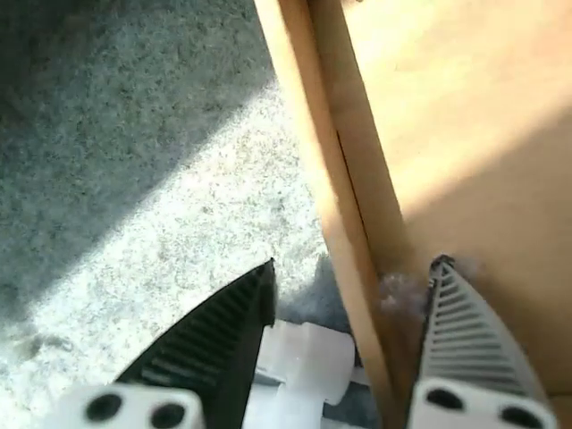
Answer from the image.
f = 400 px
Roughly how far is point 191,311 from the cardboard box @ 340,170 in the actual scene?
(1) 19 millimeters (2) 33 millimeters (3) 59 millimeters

3

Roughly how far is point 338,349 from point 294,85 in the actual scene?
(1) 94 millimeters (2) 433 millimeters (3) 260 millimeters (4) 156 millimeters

1

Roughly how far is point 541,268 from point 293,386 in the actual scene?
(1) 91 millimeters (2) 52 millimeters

1

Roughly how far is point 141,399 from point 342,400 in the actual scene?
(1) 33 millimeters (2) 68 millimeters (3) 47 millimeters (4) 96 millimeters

4

